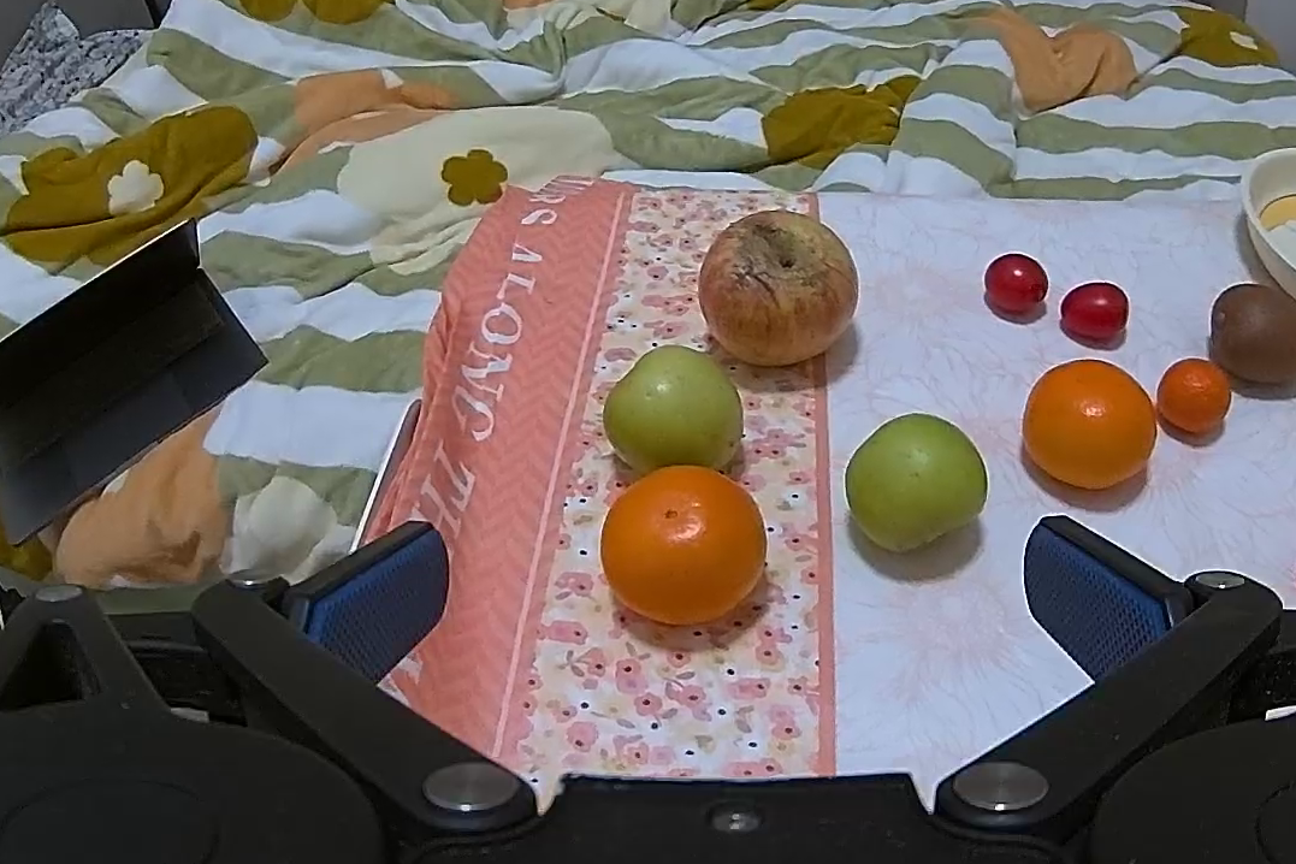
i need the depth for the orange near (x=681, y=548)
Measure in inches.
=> roughly 11.7 in
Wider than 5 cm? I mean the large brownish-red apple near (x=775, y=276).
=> yes
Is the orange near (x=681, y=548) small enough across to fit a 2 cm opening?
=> no
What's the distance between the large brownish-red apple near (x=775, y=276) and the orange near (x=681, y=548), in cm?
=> roughly 13.5 cm
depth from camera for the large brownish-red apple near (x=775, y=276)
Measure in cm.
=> roughly 38.6 cm
